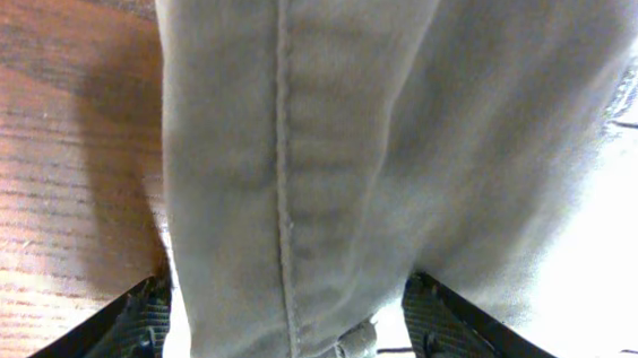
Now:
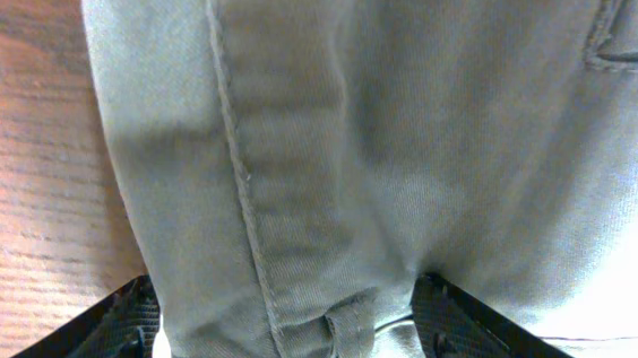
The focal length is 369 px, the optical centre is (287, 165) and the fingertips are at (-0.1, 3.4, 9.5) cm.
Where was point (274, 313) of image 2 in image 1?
[297, 348]
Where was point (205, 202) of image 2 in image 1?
[247, 245]
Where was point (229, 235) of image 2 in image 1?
[265, 278]
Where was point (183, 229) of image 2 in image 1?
[222, 268]
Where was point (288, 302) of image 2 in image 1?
[310, 337]
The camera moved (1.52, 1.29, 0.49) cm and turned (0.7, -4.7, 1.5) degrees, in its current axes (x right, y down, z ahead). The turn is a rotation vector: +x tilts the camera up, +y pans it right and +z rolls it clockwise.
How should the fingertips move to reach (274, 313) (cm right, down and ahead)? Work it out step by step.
Same point in image 1: (297, 348)
Lens distortion: small
Corrected for the turn = (297, 348) rotated by (-0.7, 4.7, -1.5) degrees = (333, 354)
Shift in x = 333 - 274 = 59 px
Pixels from centre = 333 - 287 = 46 px
Depth = (focal length * move right - pixels from centre * move ahead) / shift = (369 * 1.52 - 46 * 0.49) / 59 = (560.88 - 22.54) / 59 = 538.34 / 59 = 9.1 cm
Right of the camera = (x - centre x) * depth / focal length = (274 - 287) * 9.1 / 369 = -0.3 cm
Down from the camera = (y - centre y) * depth / focal length = (313 - 165) * 9.1 / 369 = 3.6 cm
Offset = (right, down, depth) - fingertips = (-0.3, 3.6, 9.1) - (-0.1, 3.4, 9.5) = (-0.2, 0.2, -0.4) cm
Is that point where the fingertips would close? yes
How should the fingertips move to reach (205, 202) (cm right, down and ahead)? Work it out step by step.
Same point in image 1: (247, 245)
Lens distortion: small
Corrected for the turn = (247, 245) rotated by (-0.7, 4.7, -1.5) degrees = (280, 250)
Shift in x = 280 - 205 = 75 px
Pixels from centre = 280 - 287 = -7 px
Depth = (focal length * move right - pixels from centre * move ahead) / shift = (369 * 1.52 - (-7) * 0.49) / 75 = (560.88 - (-3.43)) / 75 = 564.31 / 75 = 7.5 cm
Right of the camera = (x - centre x) * depth / focal length = (205 - 287) * 7.5 / 369 = -1.7 cm
Down from the camera = (y - centre y) * depth / focal length = (202 - 165) * 7.5 / 369 = 0.8 cm
Offset = (right, down, depth) - fingertips = (-1.7, 0.8, 7.5) - (-0.1, 3.4, 9.5) = (-1.6, -2.6, -2.0) cm
Is that point where the fingertips would close? no
